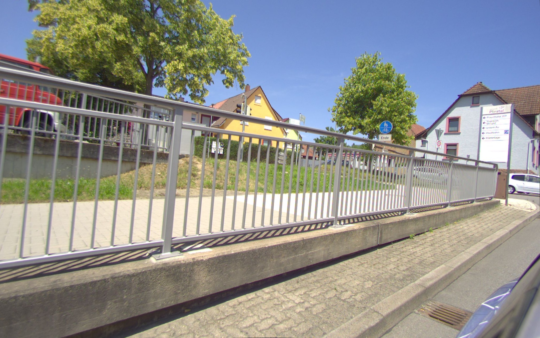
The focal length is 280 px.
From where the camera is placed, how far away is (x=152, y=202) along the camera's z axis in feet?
17.5

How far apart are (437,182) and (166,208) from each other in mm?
5972

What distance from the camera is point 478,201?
8538mm

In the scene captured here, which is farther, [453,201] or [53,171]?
[453,201]

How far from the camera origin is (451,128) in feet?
102

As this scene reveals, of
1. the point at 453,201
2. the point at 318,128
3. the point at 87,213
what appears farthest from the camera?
the point at 453,201

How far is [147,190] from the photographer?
681 cm

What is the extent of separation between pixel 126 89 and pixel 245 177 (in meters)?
6.94

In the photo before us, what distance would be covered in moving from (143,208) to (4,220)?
1.70 meters

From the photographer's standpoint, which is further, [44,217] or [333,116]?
[333,116]

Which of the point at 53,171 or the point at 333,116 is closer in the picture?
the point at 53,171

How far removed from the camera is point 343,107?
19.0 meters

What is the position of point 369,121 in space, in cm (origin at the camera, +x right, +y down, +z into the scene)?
(641, -263, 1727)

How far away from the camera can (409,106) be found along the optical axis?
17.0 metres

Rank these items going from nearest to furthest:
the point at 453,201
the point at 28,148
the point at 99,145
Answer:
the point at 28,148 < the point at 453,201 < the point at 99,145

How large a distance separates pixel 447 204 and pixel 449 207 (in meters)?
0.34

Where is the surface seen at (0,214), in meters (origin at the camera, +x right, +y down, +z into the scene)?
(-3.56, 0.62, 3.75)

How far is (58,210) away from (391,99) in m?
16.6

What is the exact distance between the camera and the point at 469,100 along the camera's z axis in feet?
97.6

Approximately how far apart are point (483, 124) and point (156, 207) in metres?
12.5

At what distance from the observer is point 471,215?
7.68 m

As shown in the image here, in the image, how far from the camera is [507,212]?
28.4ft

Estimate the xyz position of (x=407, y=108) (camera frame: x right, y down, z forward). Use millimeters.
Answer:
(8599, -3350, 17055)
